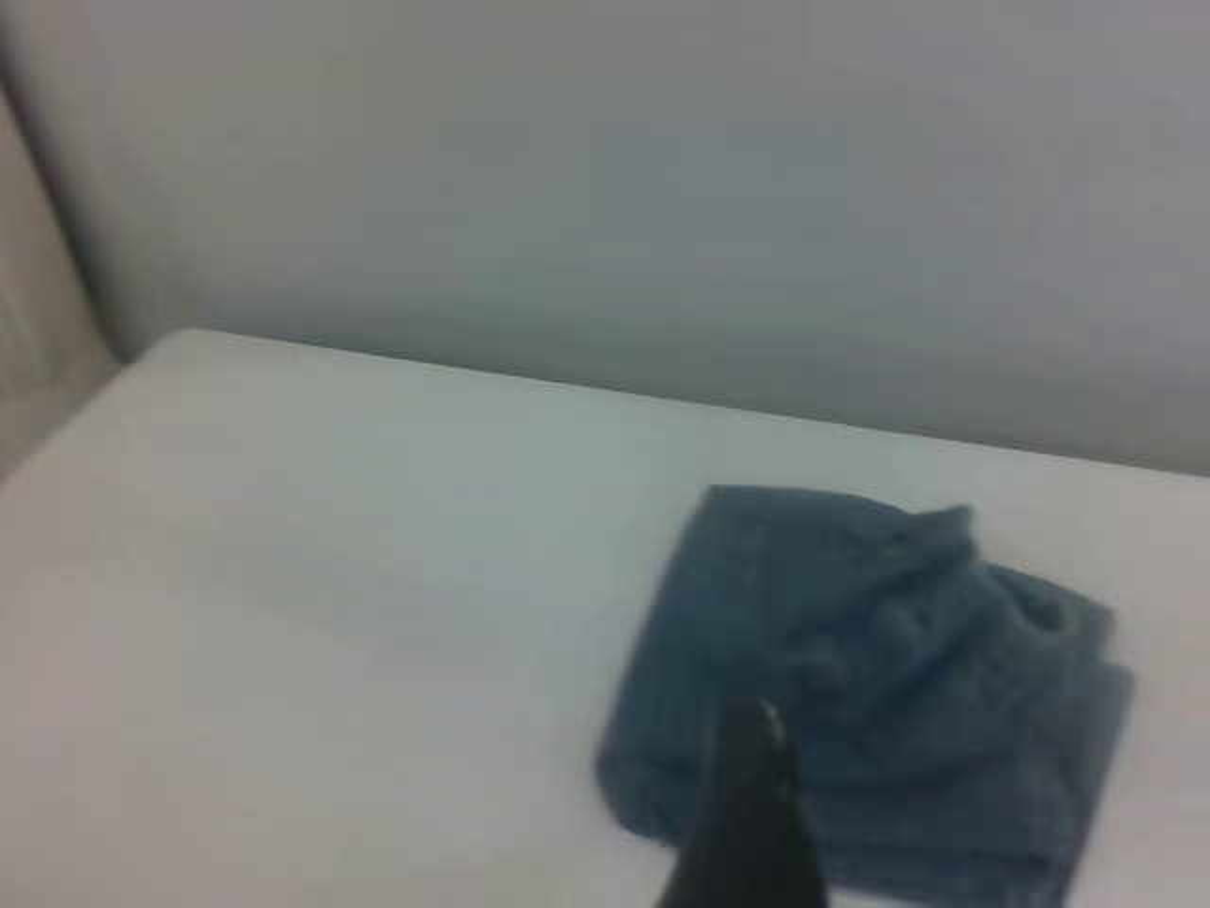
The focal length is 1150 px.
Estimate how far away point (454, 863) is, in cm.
65.3
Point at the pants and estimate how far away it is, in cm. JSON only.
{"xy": [870, 681], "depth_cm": 63.4}
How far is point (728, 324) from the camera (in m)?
0.954
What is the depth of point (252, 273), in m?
1.139
